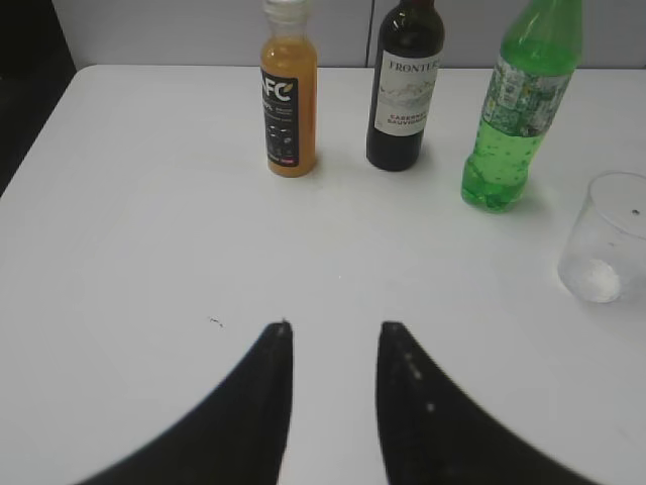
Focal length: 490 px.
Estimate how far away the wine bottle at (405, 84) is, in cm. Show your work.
Actual span ≈ 5.7 cm
Edge pixels: (374, 78), (432, 90)
Span in pixels = √((432 - 374)² + (90 - 78)²) = 59 px
Depth = focal length · actual span / span in pixels = 490 · 5.7 / 59 = 47.3 cm
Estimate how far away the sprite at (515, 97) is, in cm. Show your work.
Actual span ≈ 5.9 cm
Edge pixels: (489, 87), (555, 114)
Span in pixels = √((555 - 489)² + (114 - 87)²) = 71 px
Depth = focal length · actual span / span in pixels = 490 · 5.9 / 71 = 40.7 cm
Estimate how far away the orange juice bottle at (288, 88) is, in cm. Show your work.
Actual span ≈ 5.2 cm
Edge pixels: (261, 88), (316, 88)
Span in pixels = 316 - 261 = 55 px
Depth = focal length · actual span / span in pixels = 490 · 5.2 / 55 = 46.3 cm
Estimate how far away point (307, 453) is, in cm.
33.7
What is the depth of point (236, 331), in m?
0.398
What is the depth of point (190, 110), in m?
0.609
